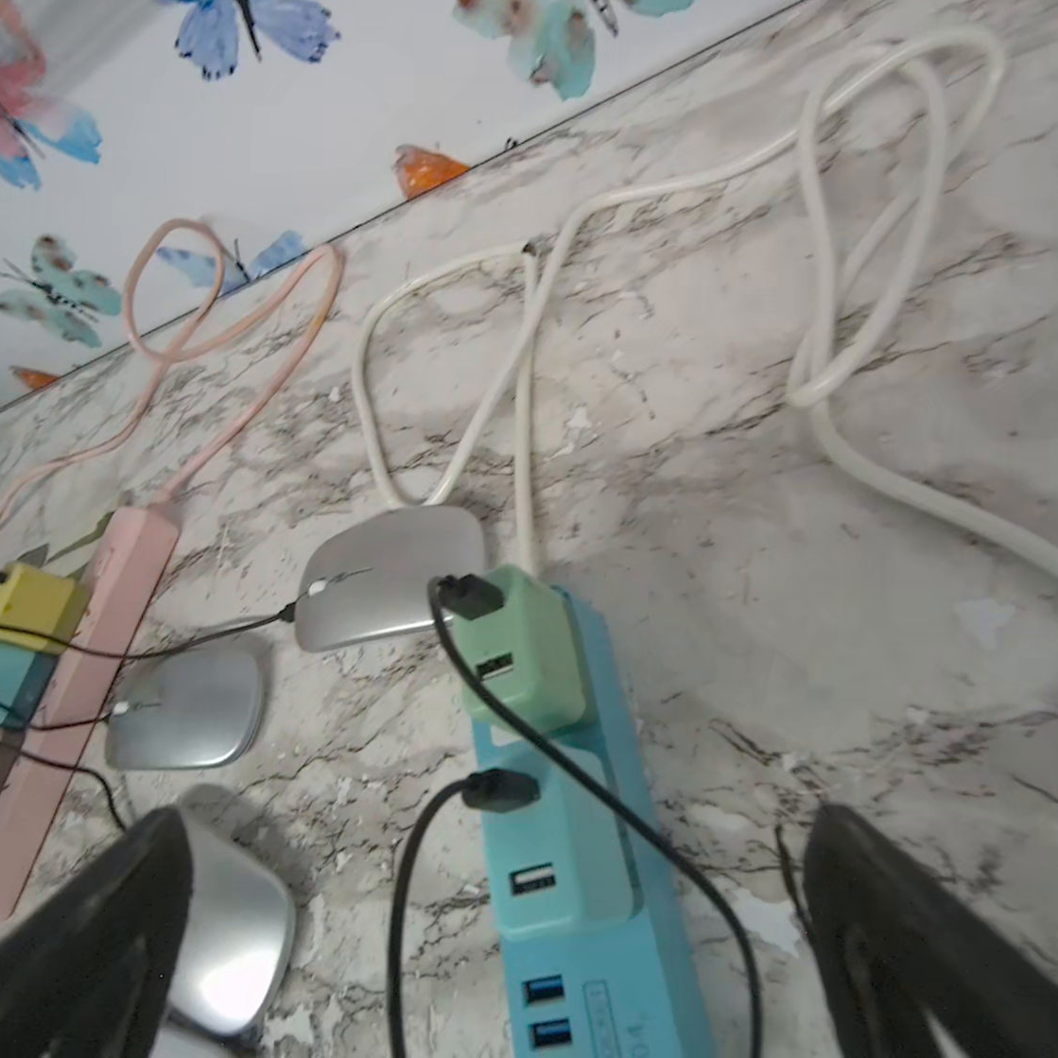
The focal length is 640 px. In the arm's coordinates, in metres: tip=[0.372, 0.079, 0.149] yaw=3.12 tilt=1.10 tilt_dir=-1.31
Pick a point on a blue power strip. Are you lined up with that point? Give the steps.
Blue power strip: pixel (623, 970)
Where the gripper would land if it went straight down: (693, 885)
Gap right in the image ≈ -0.016 m
Gap up in the image ≈ -0.019 m
Image right, in the arm's axes = (cos(yaw), sin(yaw)) = (cos(3.12), sin(3.12)) = (-1.000, 0.022)
Image up, in the arm's axes = (-sin(yaw), cos(yaw)) = (-0.022, -1.000)
Move = gap right × image right + gap up × image up = -0.016 × (-1.000, 0.022) + (-0.019) × (-0.022, -1.000) = (0.016, 0.019) m
Goal = tip + move = (0.372, 0.079) + (0.016, 0.019) = (0.388, 0.098) m
Length of the move = √(0.016² + 0.019²) = 0.025 m
Lined up (within 0.02 m)? 0.025 ≥ 0.02, so no
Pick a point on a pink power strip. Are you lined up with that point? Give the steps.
Pink power strip: pixel (132, 572)
Where the gripper would land if it went straight down: (693, 885)
Gap right in the image ≈ -0.326 m
Gap up in the image ≈ 0.166 m
Image right, in the arm's axes = (cos(yaw), sin(yaw)) = (cos(3.12), sin(3.12)) = (-1.000, 0.022)
Image up, in the arm's axes = (-sin(yaw), cos(yaw)) = (-0.022, -1.000)
Move = gap right × image right + gap up × image up = -0.326 × (-1.000, 0.022) + 0.166 × (-0.022, -1.000) = (0.322, -0.173) m
Goal = tip + move = (0.372, 0.079) + (0.322, -0.173) = (0.694, -0.094) m
Length of the move = √(0.322² + (-0.173)²) = 0.366 m
Lined up (within 0.02 m)? 0.366 ≥ 0.02, so no
